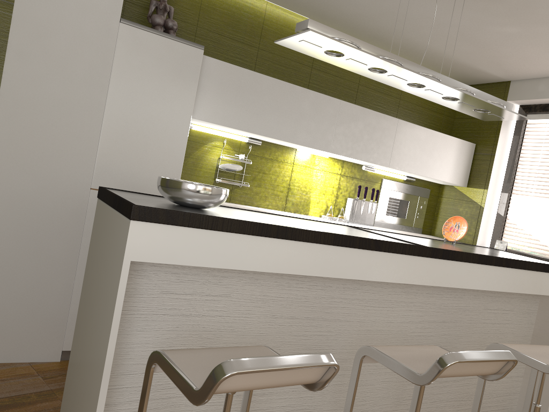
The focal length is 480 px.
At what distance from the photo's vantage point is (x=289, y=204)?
13.4 ft

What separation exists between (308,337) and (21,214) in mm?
1725

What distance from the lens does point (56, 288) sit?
2.81 m

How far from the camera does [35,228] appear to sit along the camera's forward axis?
2711mm

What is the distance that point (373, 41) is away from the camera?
4076mm

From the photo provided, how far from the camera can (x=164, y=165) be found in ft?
9.96

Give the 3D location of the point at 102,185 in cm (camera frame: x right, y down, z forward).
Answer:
(-104, -12, 287)

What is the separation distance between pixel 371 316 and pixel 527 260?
1.07 m

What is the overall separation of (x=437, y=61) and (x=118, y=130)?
9.63 feet

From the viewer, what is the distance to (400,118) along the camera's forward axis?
4581 mm

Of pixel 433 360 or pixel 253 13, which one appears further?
pixel 253 13

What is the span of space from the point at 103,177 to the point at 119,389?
1380mm

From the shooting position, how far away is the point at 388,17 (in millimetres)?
3520

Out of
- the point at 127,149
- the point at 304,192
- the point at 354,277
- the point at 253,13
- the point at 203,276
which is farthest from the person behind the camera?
the point at 304,192

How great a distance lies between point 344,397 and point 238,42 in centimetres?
263

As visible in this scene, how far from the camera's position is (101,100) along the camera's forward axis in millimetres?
2793

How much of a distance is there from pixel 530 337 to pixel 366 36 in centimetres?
264

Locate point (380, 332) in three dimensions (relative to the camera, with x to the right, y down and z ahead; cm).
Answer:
(58, 69, 258)

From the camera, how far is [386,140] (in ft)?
13.4

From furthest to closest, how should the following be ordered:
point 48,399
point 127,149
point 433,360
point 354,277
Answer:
point 127,149 → point 48,399 → point 354,277 → point 433,360

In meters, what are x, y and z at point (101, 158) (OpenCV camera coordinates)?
(-1.03, -0.28, 2.84)

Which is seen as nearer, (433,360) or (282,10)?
(433,360)

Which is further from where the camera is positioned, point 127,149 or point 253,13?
point 253,13
